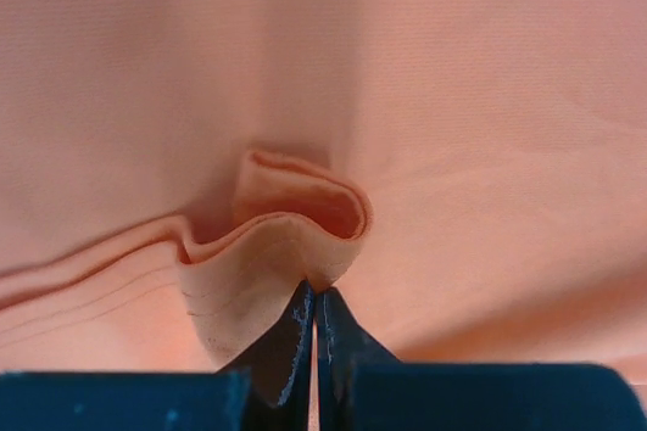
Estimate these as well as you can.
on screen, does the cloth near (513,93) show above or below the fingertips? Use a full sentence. In the picture, the cloth near (513,93) is above the fingertips.
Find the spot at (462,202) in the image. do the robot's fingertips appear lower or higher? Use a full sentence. The robot's fingertips are lower in the image.
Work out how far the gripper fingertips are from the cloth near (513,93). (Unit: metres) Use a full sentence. Measured at the fingertips, my distance to the cloth near (513,93) is 0.083 metres.
